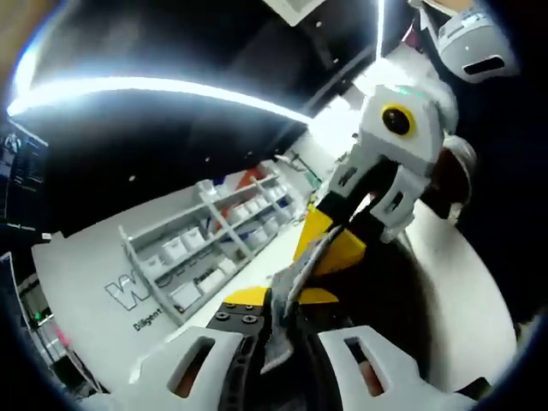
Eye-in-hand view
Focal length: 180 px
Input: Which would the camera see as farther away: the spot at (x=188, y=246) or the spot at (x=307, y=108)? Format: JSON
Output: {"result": "spot at (x=307, y=108)"}
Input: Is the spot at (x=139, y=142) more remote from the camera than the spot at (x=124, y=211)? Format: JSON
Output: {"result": false}
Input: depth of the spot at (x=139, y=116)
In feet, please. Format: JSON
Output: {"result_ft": 5.3}
